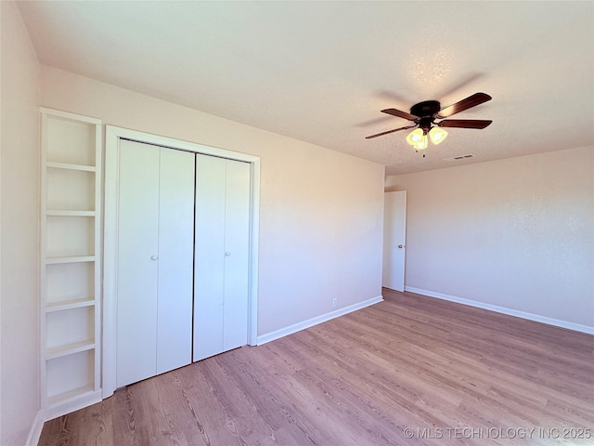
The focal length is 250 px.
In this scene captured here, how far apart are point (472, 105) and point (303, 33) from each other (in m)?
1.26

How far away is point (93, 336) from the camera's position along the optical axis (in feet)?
6.34

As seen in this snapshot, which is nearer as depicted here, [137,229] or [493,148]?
[137,229]

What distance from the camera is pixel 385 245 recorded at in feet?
17.6

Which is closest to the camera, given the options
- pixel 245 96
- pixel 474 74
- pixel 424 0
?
pixel 424 0

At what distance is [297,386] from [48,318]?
1994 millimetres

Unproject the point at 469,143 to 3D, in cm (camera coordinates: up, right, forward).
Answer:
(103, 224, 319)

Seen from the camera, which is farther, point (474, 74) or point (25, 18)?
point (474, 74)

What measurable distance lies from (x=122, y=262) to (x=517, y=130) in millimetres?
4186

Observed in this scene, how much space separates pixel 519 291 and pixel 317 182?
142 inches

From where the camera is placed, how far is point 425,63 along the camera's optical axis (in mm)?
1599

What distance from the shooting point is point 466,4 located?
1.16 metres

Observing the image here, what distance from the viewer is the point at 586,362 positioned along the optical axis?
2.57 m

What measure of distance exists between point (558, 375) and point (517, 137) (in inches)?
101

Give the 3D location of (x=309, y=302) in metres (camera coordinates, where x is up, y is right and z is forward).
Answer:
(-1.09, 0.17, 3.37)

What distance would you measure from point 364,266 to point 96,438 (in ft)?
11.9

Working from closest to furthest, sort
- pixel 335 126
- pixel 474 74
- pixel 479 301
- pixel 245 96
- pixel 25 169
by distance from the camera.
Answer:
pixel 25 169 → pixel 474 74 → pixel 245 96 → pixel 335 126 → pixel 479 301

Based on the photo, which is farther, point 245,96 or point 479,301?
point 479,301

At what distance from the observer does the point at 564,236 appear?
347cm

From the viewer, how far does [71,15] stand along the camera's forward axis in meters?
1.27

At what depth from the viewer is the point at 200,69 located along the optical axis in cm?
171

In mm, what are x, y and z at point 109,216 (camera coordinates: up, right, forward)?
(46, -1448, 1893)

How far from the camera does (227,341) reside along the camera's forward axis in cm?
268
